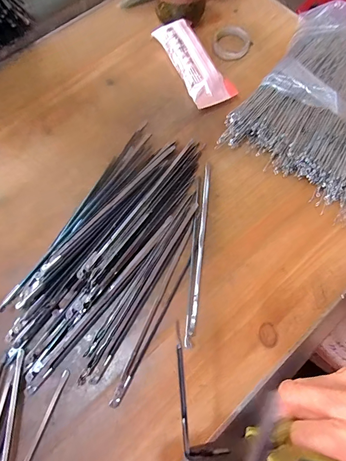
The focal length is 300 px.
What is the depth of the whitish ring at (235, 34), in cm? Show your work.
Endpoints: (212, 43), (252, 43)
True size: about 5.1 cm
Size in the image = 252 - 212 = 40 px
Distance = focal length * true size / size in the image = 300 * 5.1 / 40 = 38.2 cm
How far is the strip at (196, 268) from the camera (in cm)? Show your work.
Endpoints: (207, 165), (188, 347)
True size: about 18.1 cm
Size in the image = sqrt((207 - 188)^2 + (347 - 165)^2) = 183 px
Distance = focal length * true size / size in the image = 300 * 18.1 / 183 = 29.7 cm
